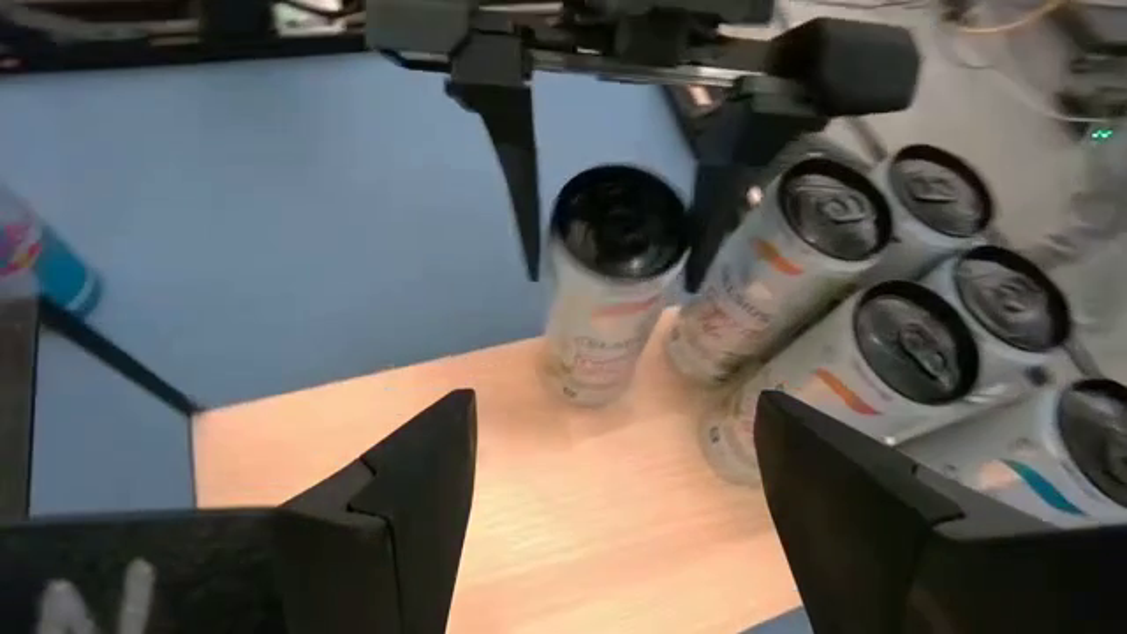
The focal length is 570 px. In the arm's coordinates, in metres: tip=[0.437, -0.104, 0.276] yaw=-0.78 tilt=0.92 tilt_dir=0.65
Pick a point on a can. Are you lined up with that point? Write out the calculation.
Can: pixel (606, 302)
Going straight down, the gripper lands at: (514, 570)
Offset right in the picture ≈ 0.019 m
Offset up in the picture ≈ 0.079 m
Picture right, in the arm's axes = (cos(yaw), sin(yaw)) = (cos(-0.78), sin(-0.78)) = (0.711, -0.703)
Picture up, in the arm's axes = (-sin(yaw), cos(yaw)) = (0.703, 0.711)
Move = offset right × picture right + offset up × picture up = 0.019 × (0.711, -0.703) + 0.079 × (0.703, 0.711) = (0.069, 0.043) m
New position = tip + move = (0.437, -0.104) + (0.069, 0.043) = (0.506, -0.061) m
Length of the move = √(0.069² + 0.043²) = 0.081 m
Lined up (within 0.02 m)? 0.081 ≥ 0.02, so no
